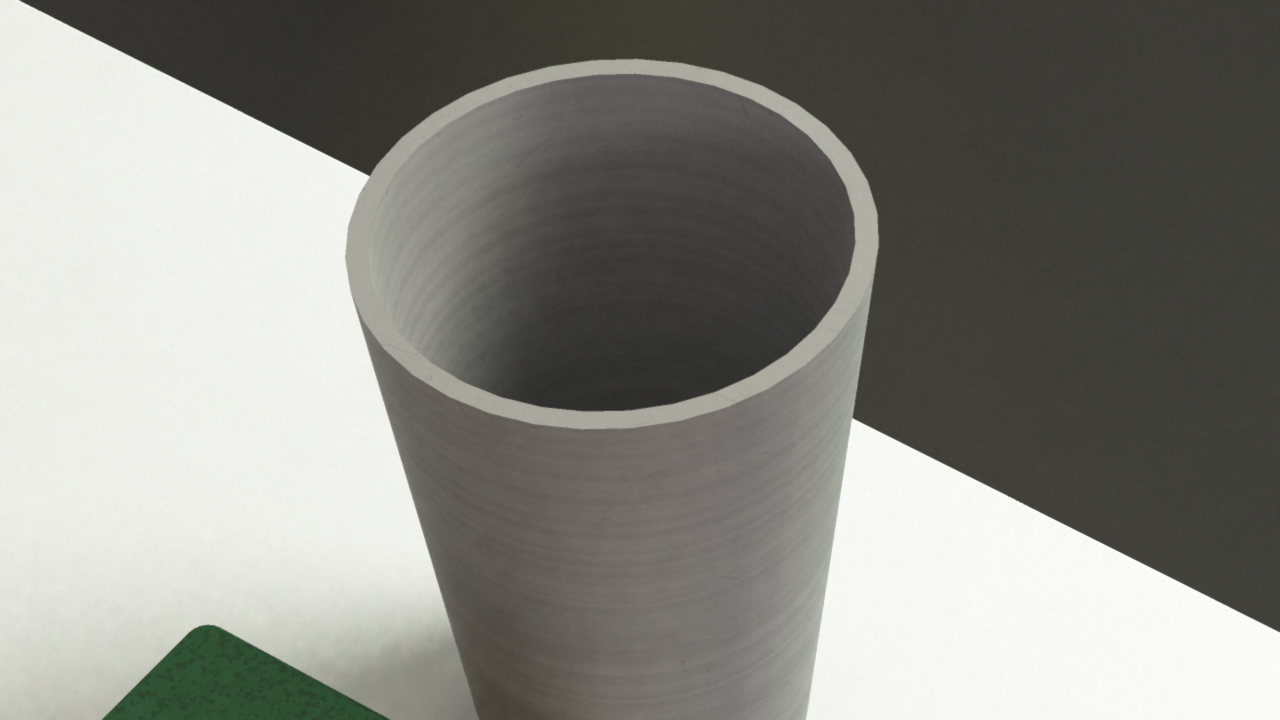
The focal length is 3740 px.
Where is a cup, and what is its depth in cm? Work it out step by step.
Position in the image: (622, 304)
Edges: (380, 389), (856, 389)
Apparent span = 856 - 380 = 476 px
Real span ~ 6.2 cm
Distance from the camera = focal length * real span / apparent span = 3740 * 6.2 / 476 = 48.7 cm
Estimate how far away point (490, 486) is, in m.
0.477
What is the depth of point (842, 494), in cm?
58.0
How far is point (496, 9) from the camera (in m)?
1.610
